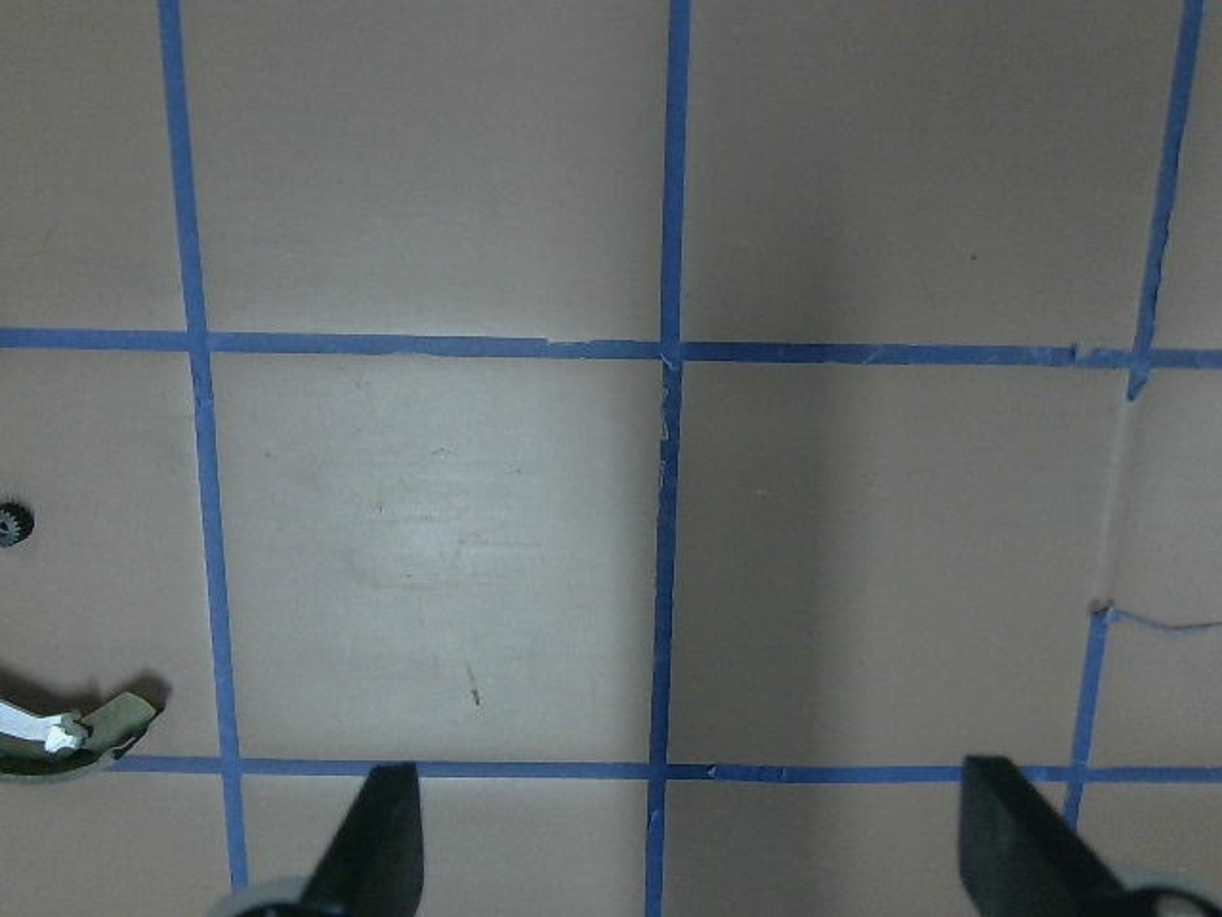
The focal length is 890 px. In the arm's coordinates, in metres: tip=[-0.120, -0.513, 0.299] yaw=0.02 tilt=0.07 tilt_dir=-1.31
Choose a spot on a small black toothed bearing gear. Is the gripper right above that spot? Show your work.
Small black toothed bearing gear: pixel (14, 516)
Where the gripper would land: (633, 466)
Error right in the image ≈ -0.325 m
Error up in the image ≈ -0.018 m
Image right, in the arm's axes = (cos(yaw), sin(yaw)) = (cos(0.02), sin(0.02)) = (1.000, 0.020)
Image up, in the arm's axes = (-sin(yaw), cos(yaw)) = (-0.020, 1.000)
Move = error right · image right + error up · image up = -0.325 · (1.000, 0.020) + (-0.018) · (-0.020, 1.000) = (-0.325, -0.025) m
New position = tip + move = (-0.120, -0.513) + (-0.325, -0.025) = (-0.445, -0.538) m
Length of the move = √((-0.325)² + (-0.025)²) = 0.326 m
Lined up (within 0.02 m)? 0.326 ≥ 0.02, so no
